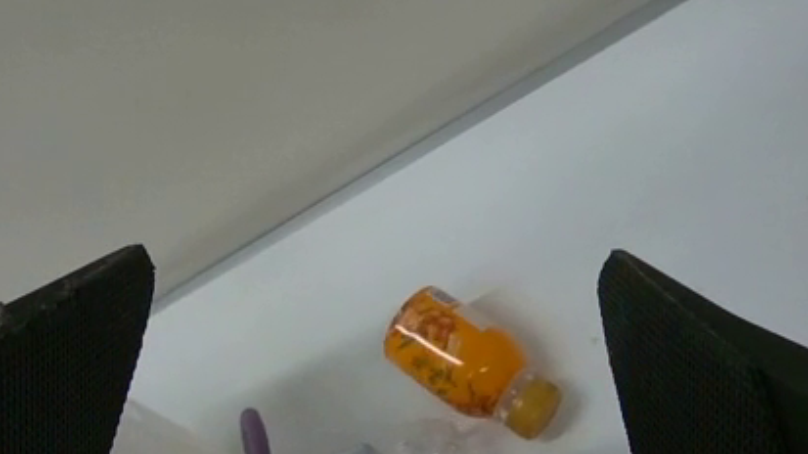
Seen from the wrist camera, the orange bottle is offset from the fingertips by 0.05 meters to the right.
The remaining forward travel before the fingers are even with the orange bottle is 0.15 meters.
